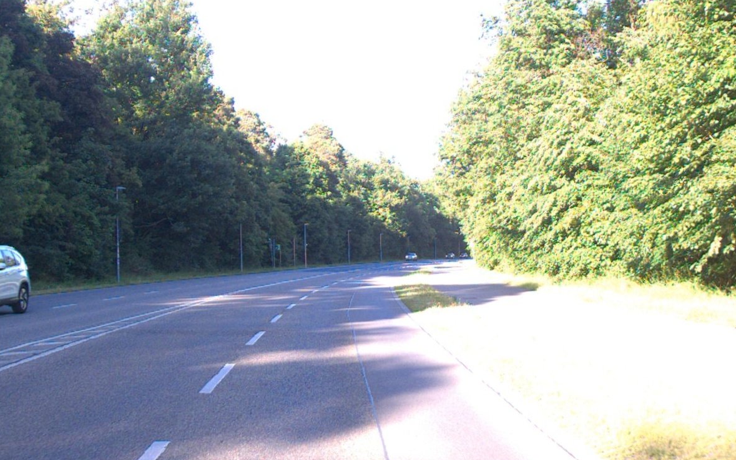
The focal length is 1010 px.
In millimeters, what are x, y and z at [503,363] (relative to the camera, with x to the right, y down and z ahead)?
(1901, 1790, 14194)

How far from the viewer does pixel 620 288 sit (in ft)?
110

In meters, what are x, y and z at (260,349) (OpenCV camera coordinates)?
(-1.70, 1.80, 15.84)

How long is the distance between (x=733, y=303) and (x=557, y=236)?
59.7 feet

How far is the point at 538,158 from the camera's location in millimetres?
42220

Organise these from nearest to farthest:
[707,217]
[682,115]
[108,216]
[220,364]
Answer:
[220,364] → [682,115] → [707,217] → [108,216]

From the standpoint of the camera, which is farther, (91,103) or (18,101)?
(91,103)

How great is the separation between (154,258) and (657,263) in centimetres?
4995

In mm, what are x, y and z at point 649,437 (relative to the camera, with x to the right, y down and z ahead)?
(2353, 1658, 8436)

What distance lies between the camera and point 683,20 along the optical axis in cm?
2208

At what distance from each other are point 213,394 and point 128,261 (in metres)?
58.1

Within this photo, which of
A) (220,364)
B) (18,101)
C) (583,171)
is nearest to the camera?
(220,364)

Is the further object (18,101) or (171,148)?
(171,148)

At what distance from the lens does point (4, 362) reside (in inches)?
547

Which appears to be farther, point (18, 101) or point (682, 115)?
point (18, 101)

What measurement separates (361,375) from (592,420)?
3.98 metres

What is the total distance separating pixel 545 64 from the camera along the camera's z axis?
164ft

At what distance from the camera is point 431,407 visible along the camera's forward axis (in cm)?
1016

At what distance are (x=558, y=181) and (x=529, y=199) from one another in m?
2.12

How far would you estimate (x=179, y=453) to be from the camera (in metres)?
7.60

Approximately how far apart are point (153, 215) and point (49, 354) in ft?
202

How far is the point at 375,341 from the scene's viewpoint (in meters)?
17.5

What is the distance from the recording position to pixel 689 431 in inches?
332
